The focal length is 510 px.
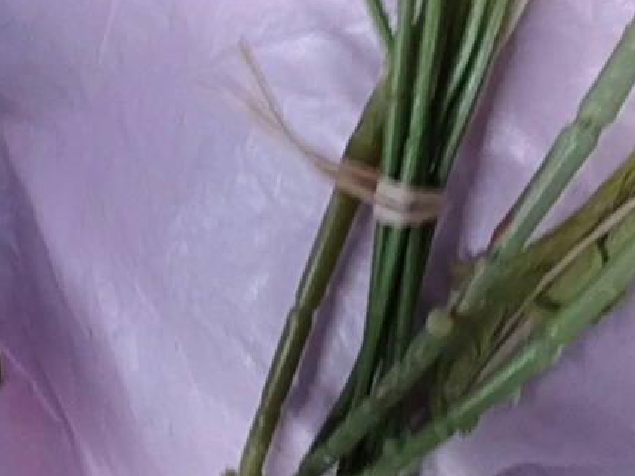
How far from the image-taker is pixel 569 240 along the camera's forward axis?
0.077 meters

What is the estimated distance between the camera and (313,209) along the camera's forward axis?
0.104m

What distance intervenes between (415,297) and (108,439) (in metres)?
0.133

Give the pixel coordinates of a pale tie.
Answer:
(397, 198)

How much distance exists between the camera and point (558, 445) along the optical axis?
8.2 cm

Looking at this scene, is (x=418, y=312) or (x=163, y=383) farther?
(x=163, y=383)

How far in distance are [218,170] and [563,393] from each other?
0.287ft

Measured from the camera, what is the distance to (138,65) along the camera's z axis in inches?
5.02

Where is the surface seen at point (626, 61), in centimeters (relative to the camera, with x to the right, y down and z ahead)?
(5.0, -2.9, 6.9)

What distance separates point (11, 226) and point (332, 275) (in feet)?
0.499

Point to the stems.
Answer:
(412,120)

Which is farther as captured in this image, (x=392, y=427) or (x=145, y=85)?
(x=145, y=85)

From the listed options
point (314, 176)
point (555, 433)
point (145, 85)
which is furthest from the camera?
point (145, 85)

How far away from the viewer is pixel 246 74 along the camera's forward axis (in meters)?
0.108

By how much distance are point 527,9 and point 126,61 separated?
0.344ft

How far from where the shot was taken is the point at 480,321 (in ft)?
0.281

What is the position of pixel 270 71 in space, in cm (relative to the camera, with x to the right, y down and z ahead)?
(-1.0, -3.6, 10.5)

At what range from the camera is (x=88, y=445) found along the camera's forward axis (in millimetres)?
173

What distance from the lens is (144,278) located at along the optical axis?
135 millimetres
